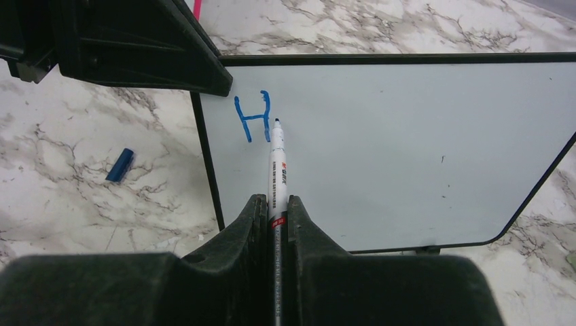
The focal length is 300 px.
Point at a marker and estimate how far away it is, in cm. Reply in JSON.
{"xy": [278, 170], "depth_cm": 13.9}
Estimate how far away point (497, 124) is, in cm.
22.2
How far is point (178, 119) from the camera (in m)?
0.364
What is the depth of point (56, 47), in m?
0.137
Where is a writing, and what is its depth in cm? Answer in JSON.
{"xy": [265, 117], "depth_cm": 20.2}
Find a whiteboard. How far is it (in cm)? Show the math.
Pixel: (424, 142)
Opposite edges: (211, 159), (557, 155)
Apparent size = √((557 - 211)² + (159 - 155)²) = 346 px
Physical size ≈ 28.7 cm
Distance from the camera = focal length × physical size / apparent size = 300 × 28.7 / 346 = 24.9 cm
